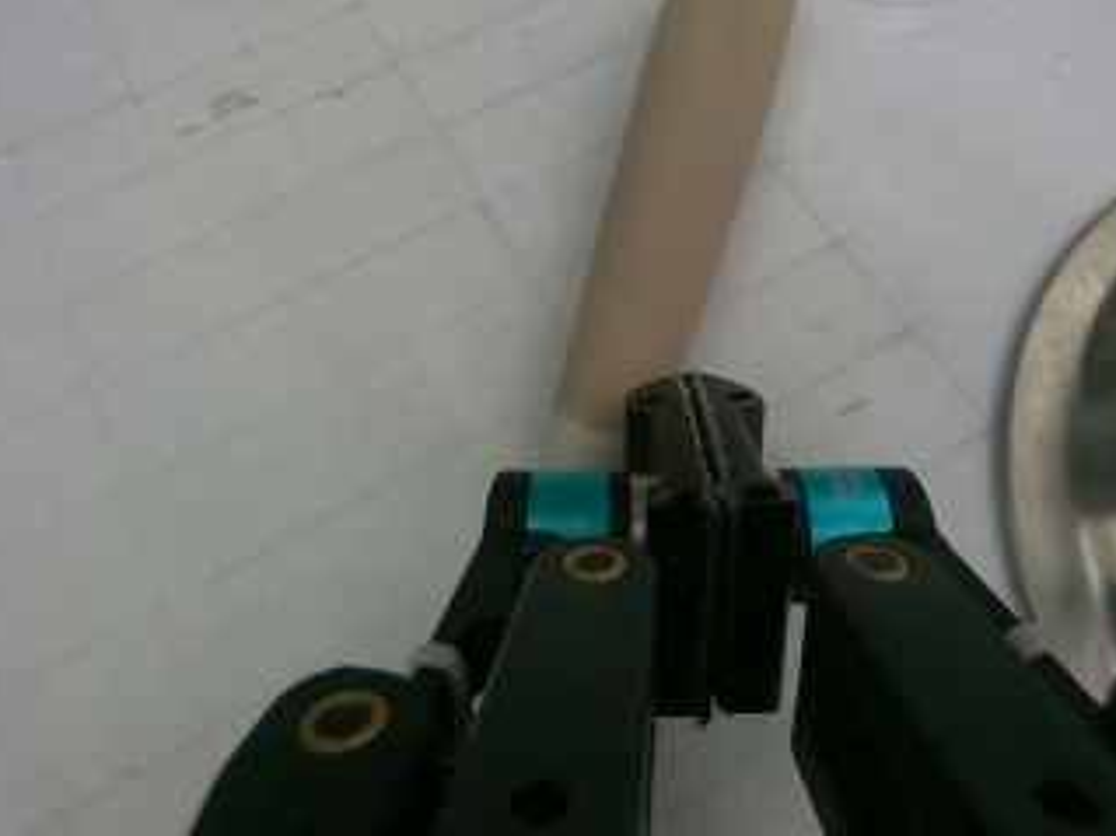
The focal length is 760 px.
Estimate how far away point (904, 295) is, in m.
0.125
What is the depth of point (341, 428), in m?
0.118
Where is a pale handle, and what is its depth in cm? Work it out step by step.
Location: (655, 232)
Edge pixels: (607, 215), (721, 246)
Span in the image = √((721 − 607)² + (246 − 215)²) = 118 px
True span ≈ 1.6 cm
Distance from the camera = focal length × true span ÷ span in the image = 760 × 1.6 ÷ 118 = 10.3 cm
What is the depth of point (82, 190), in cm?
13.8
